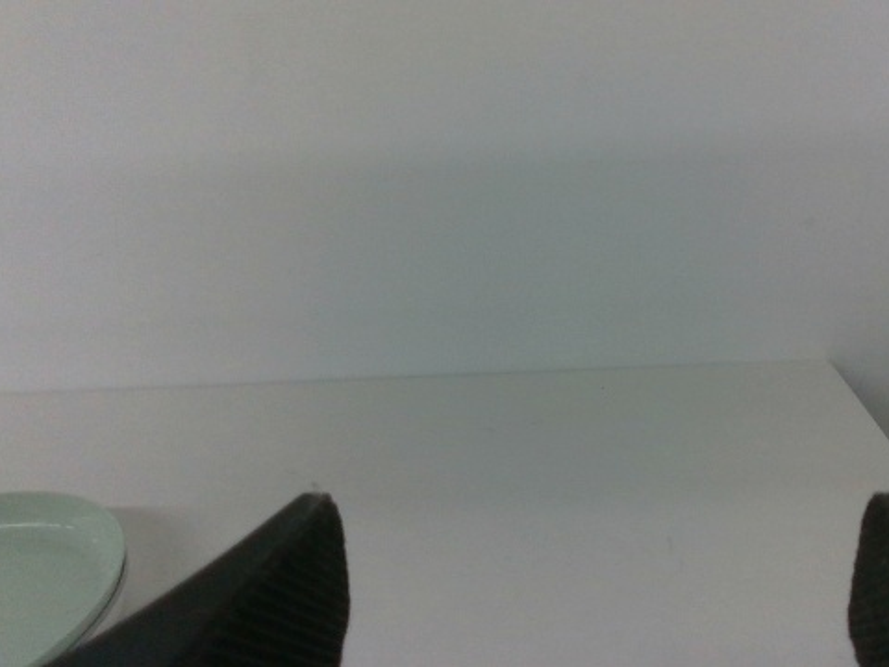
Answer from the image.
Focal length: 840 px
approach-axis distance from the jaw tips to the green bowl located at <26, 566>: 25.9 cm.
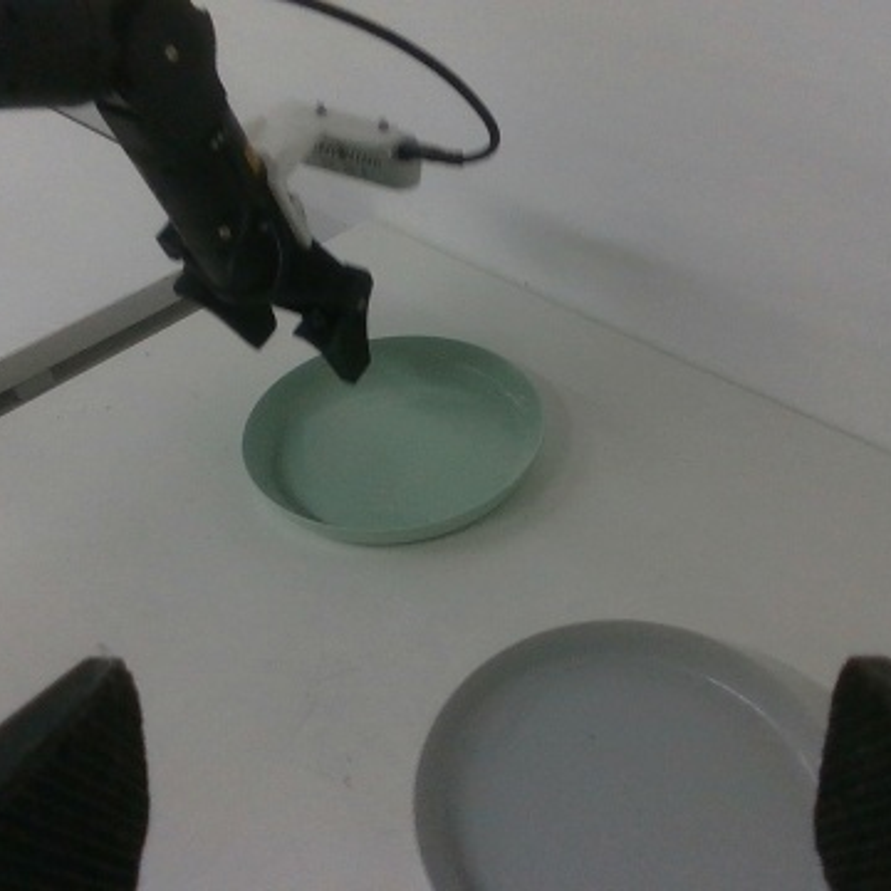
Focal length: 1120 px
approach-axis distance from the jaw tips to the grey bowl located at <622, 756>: 33.2 cm.
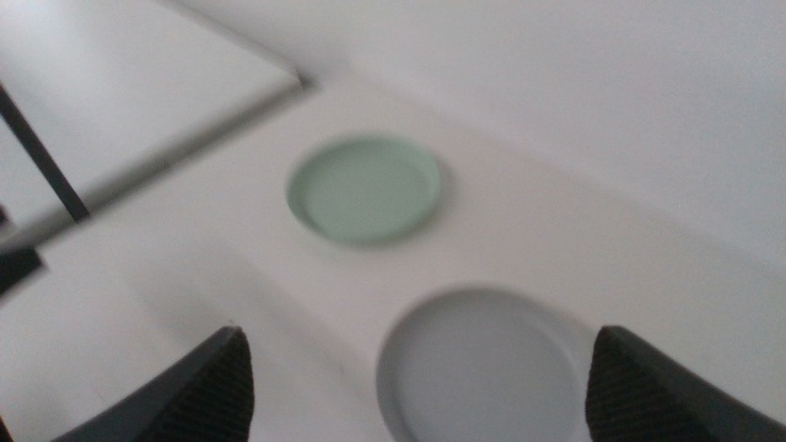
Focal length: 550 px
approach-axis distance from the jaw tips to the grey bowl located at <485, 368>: 31.4 cm.
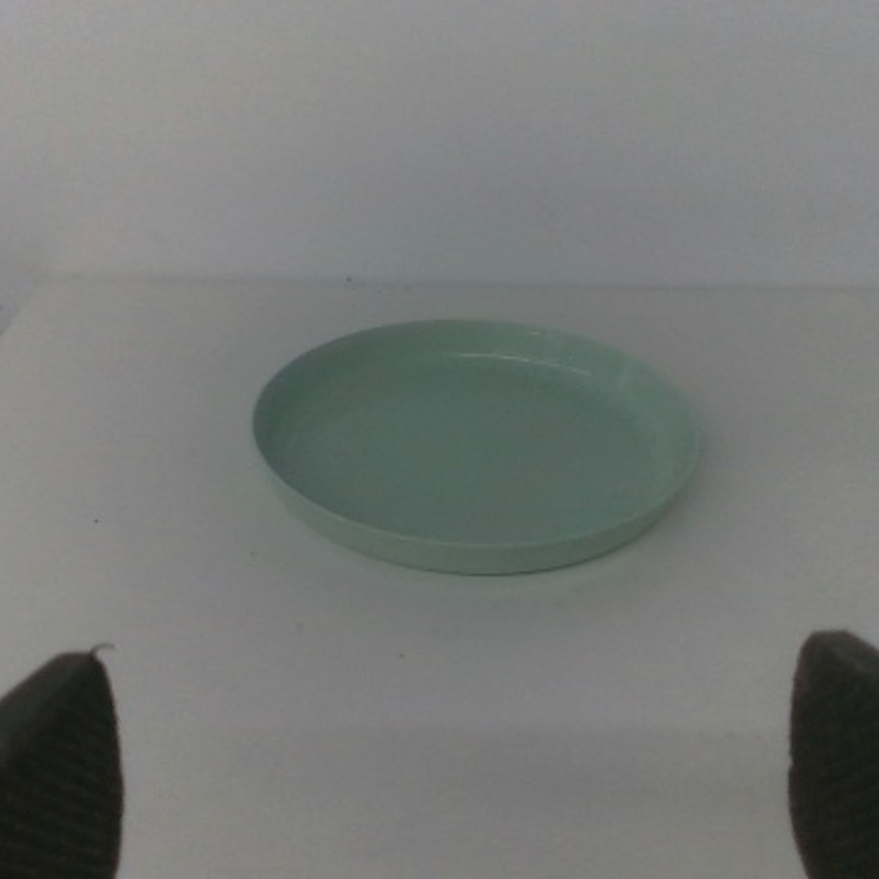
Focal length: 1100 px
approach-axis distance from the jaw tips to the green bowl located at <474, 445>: 34.5 cm.
